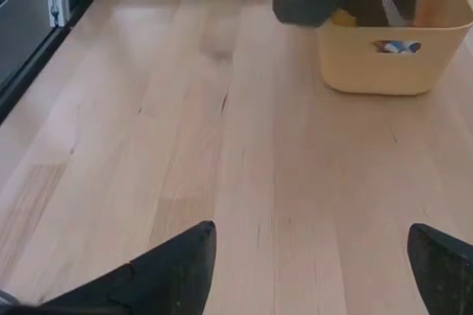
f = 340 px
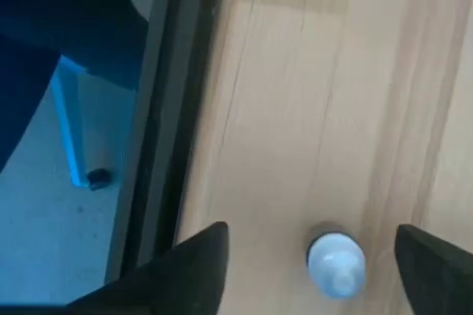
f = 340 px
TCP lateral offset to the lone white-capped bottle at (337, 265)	7 millimetres to the right
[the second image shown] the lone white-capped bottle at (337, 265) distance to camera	106 millimetres
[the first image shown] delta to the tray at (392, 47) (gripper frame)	89 millimetres to the right, then 67 millimetres up, then 236 millimetres forward
